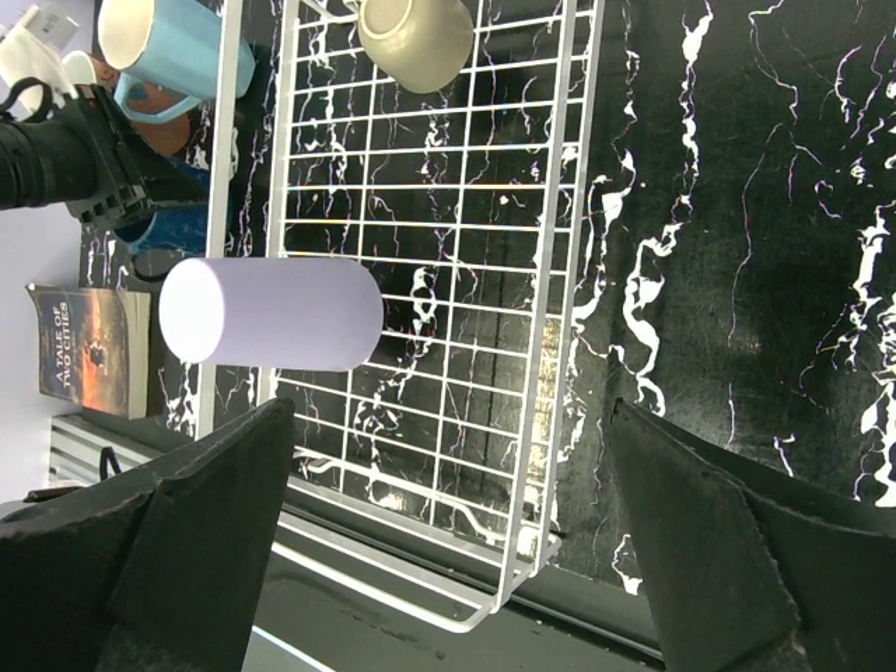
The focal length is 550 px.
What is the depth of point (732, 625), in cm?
8.2
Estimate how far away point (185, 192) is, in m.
0.470
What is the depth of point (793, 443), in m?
0.314
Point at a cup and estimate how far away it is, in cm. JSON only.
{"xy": [416, 35], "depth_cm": 33.2}
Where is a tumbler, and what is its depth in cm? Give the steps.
Pixel: (272, 312)
Endpoints: (158, 315), (382, 315)
Size in pixels = 382 − 158 = 224 px
Actual size ≈ 14.4 cm
Depth = focal length × actual size ÷ size in pixels = 550 × 14.4 ÷ 224 = 35.4 cm
